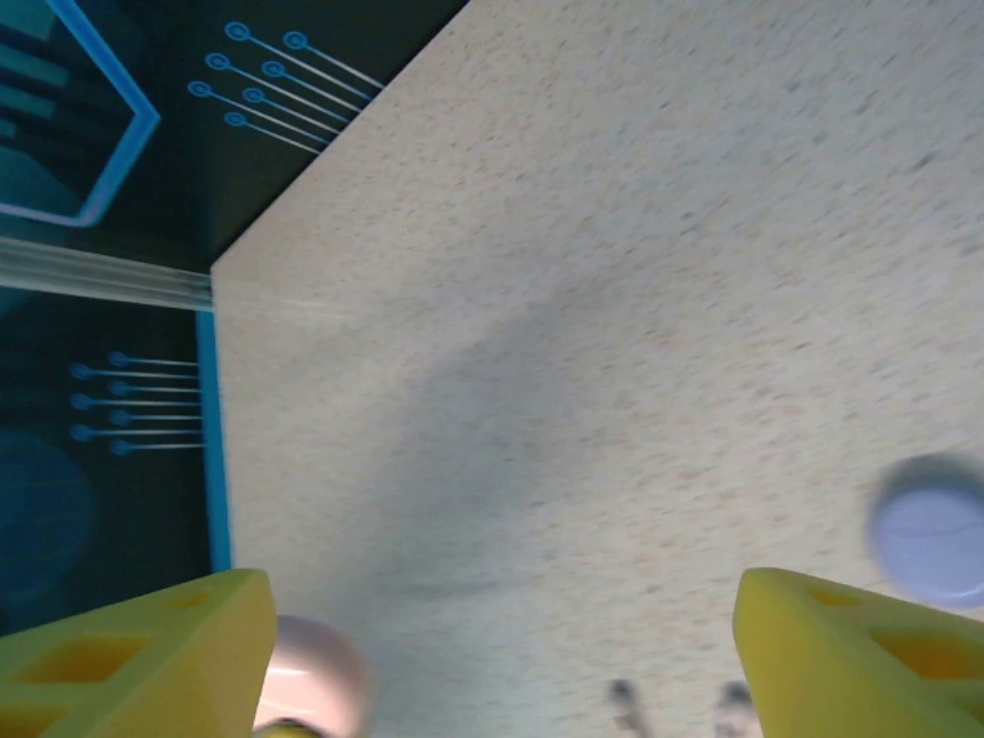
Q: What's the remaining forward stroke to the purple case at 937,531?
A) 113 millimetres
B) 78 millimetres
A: A) 113 millimetres
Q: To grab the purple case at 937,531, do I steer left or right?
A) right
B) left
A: A) right
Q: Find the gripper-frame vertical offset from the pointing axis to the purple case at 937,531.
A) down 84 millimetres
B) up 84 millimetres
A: A) down 84 millimetres
